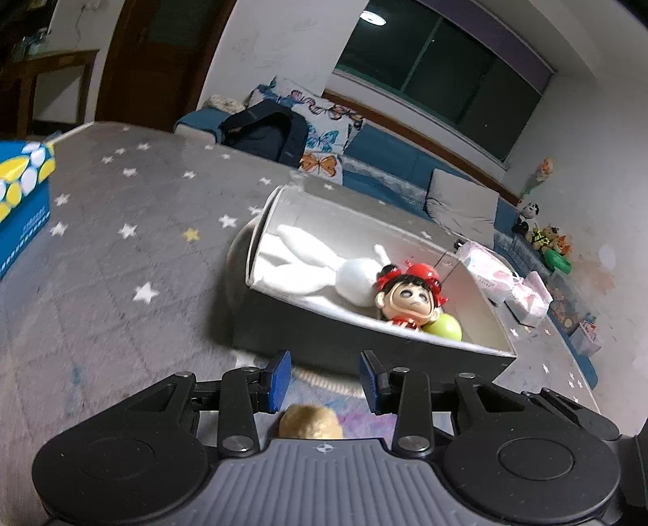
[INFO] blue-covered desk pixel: No blue-covered desk in this image
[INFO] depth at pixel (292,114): 116.4 centimetres
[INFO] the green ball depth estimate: 29.9 centimetres
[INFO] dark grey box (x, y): (324,336)
